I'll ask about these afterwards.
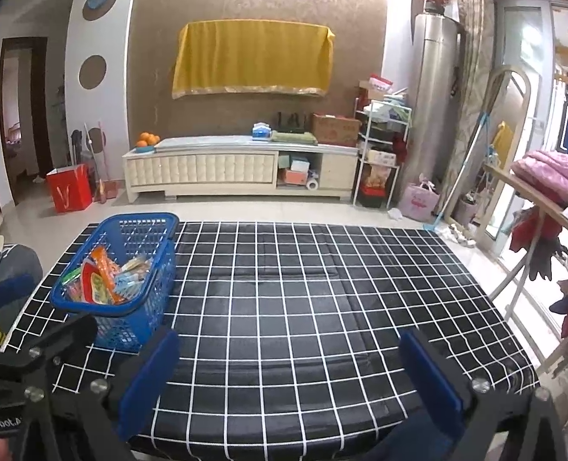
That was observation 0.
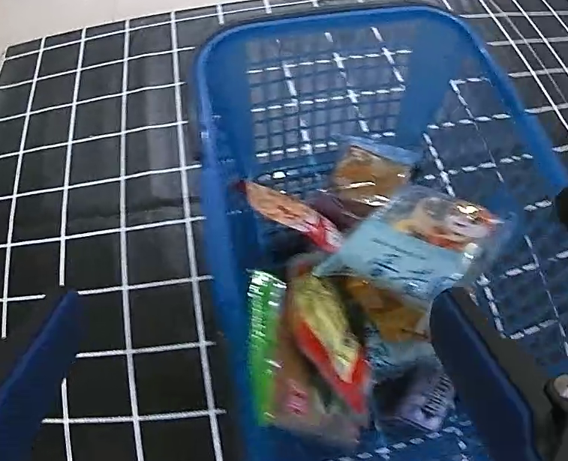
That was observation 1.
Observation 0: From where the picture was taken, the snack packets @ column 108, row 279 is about 36.9 cm away.
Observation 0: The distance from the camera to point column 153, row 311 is 35.1 cm.
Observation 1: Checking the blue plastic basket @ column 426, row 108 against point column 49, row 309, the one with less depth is point column 49, row 309.
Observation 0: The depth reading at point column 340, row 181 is 194.0 cm.
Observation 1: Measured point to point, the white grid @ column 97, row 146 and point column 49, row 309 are 30.6 cm apart.
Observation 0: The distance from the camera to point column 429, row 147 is 175.6 cm.
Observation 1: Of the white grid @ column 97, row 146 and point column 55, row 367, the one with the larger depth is the white grid @ column 97, row 146.
